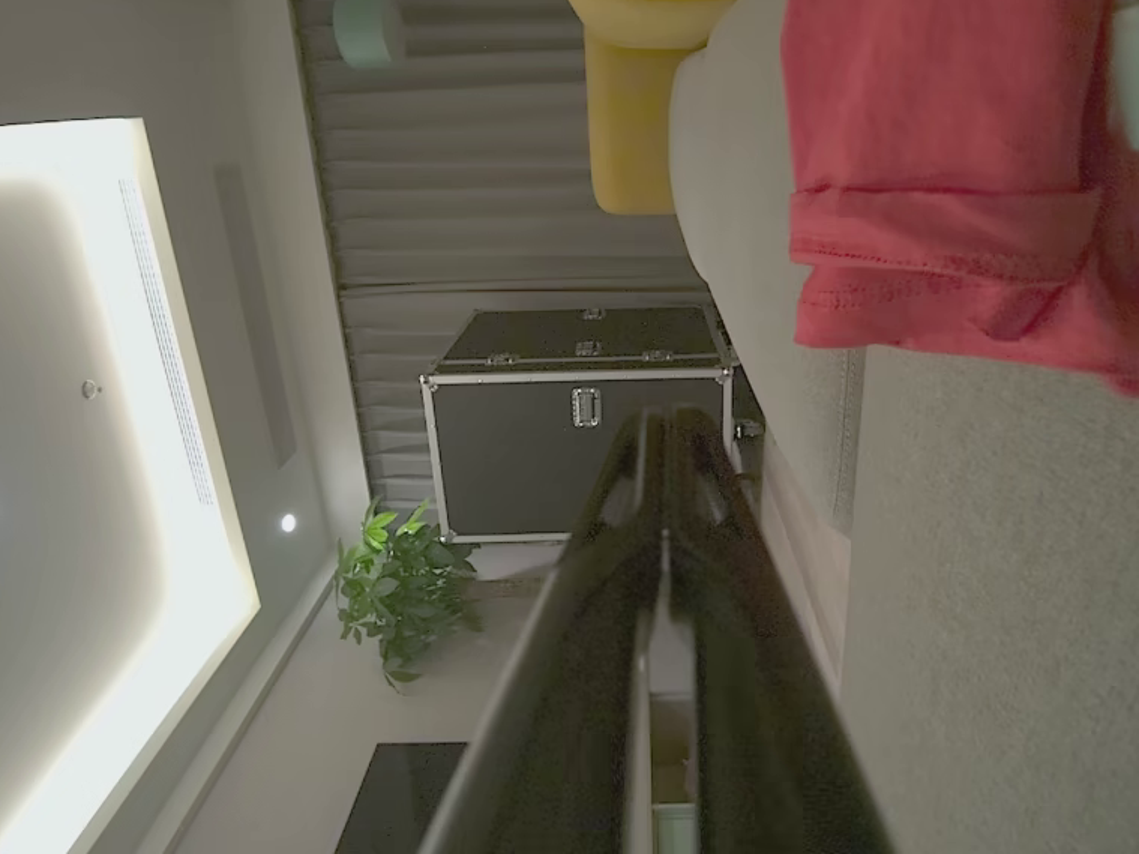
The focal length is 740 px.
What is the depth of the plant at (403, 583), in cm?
350.8
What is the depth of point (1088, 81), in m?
0.13
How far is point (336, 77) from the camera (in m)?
3.44
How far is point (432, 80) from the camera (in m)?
3.44
